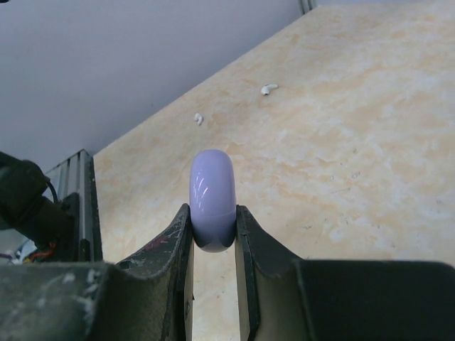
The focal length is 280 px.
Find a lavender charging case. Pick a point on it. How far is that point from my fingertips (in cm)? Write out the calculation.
Where the fingertips would meet: at (220, 210), depth ≈ 14.9 cm
Lavender charging case: at (212, 186), depth ≈ 11.9 cm
Ahead = object depth − fingertip depth = 11.9 − 14.9 = -3.0 cm
Right of the fingertips ≈ -0.2 cm
Down from the fingertips ≈ -1.4 cm
Total distance = √(ahead² + right² + down²) = √((-3.0)² + (-0.2)² + (-1.4)²) = 3.3 cm
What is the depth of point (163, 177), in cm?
45.9
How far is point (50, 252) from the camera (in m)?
0.42
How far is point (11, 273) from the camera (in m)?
0.03
